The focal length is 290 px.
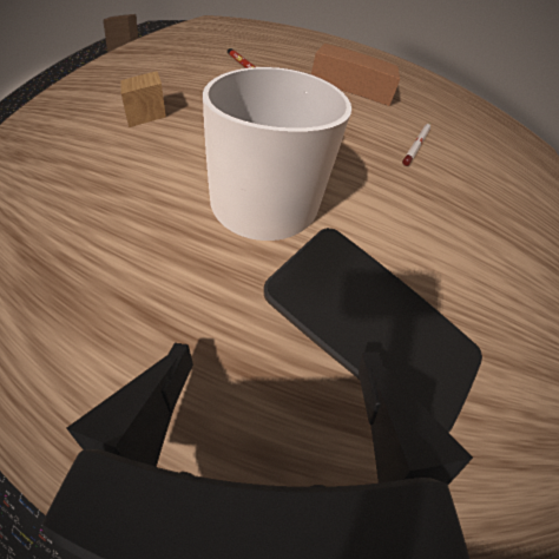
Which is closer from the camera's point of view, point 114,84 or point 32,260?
point 32,260

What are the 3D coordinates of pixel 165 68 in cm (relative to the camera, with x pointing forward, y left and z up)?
(31.9, 17.5, 30.9)

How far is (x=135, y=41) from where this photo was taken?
39.7 centimetres

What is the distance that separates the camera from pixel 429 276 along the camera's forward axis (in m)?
0.195

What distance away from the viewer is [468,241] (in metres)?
0.220

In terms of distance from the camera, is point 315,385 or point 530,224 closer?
point 315,385

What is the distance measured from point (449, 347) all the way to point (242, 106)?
8.55 inches

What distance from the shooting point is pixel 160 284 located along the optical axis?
16.9cm

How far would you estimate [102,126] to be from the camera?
241 millimetres

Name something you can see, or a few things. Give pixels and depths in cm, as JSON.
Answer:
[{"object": "pencil", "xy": [415, 146], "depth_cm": 26.6}, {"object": "phone", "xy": [375, 320], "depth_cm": 16.5}, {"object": "block", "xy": [143, 98], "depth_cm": 22.1}, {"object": "marker", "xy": [239, 59], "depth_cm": 33.0}, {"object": "box", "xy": [356, 73], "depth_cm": 29.8}, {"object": "mug", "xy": [270, 160], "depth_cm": 13.2}]

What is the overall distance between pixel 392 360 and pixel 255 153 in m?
0.136

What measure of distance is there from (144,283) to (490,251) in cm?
29.1

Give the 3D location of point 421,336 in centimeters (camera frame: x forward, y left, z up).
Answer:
(16.3, -9.0, -3.7)

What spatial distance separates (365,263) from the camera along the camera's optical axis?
184 mm

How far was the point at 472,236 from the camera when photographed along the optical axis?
0.223 metres

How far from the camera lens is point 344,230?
205 millimetres

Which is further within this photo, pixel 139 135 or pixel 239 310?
pixel 139 135

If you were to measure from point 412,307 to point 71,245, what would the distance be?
24.6cm
